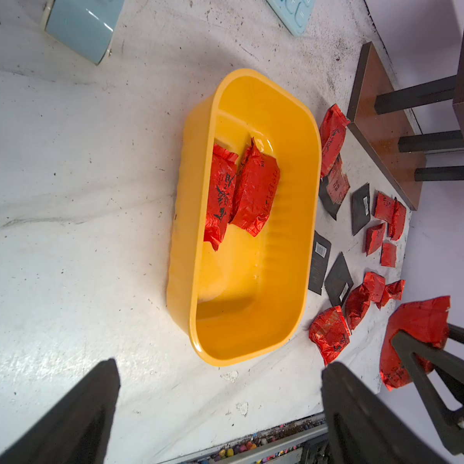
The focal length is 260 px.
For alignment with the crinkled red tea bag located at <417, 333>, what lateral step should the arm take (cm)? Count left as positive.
-16
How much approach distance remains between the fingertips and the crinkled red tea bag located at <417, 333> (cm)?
9
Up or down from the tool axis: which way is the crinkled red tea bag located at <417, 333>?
down
